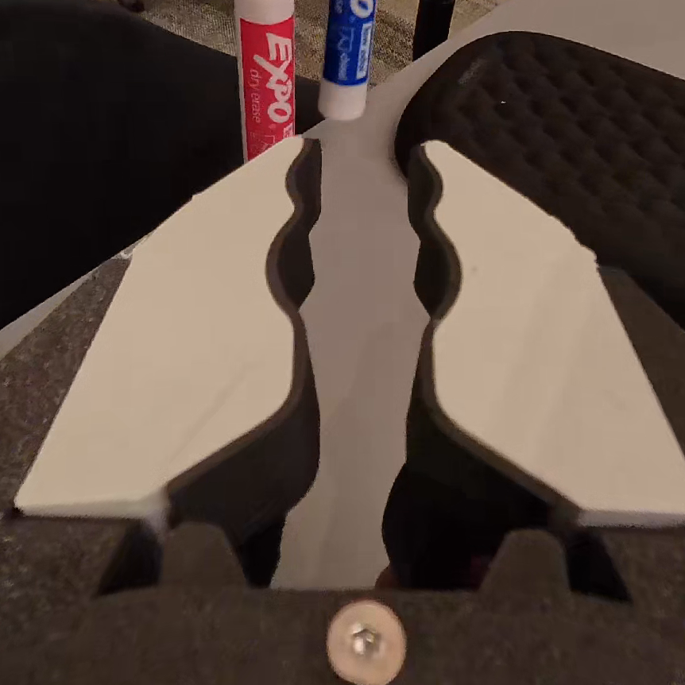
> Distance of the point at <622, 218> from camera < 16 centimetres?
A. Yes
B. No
B
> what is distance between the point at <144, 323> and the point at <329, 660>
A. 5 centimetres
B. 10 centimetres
A
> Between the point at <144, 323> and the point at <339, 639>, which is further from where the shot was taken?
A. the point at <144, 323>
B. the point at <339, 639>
A
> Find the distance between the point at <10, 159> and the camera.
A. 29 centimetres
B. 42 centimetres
A
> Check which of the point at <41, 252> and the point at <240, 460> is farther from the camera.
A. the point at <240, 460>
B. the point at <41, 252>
B
